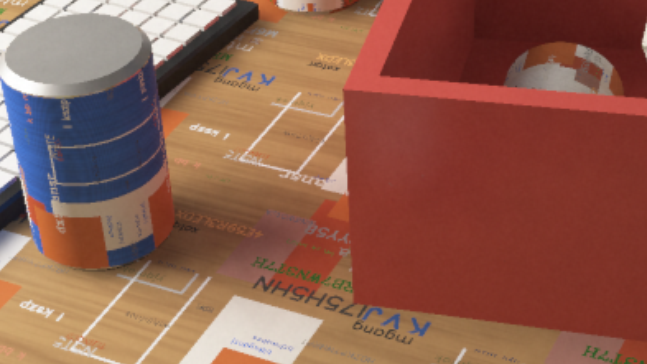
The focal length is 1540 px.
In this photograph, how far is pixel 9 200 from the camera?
2.605 feet

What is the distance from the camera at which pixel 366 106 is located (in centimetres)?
66.6

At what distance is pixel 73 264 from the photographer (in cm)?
75.8

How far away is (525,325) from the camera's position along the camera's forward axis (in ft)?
2.343

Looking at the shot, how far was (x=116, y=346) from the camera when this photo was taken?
0.716m

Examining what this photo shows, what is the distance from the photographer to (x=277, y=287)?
0.746 meters

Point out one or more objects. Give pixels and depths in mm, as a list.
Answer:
- can [89, 140]: 714 mm

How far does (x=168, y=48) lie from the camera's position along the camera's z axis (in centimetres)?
90.5

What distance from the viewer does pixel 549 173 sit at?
2.174 ft

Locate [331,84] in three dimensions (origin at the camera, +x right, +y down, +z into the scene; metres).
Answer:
(0.005, -0.056, 0.894)
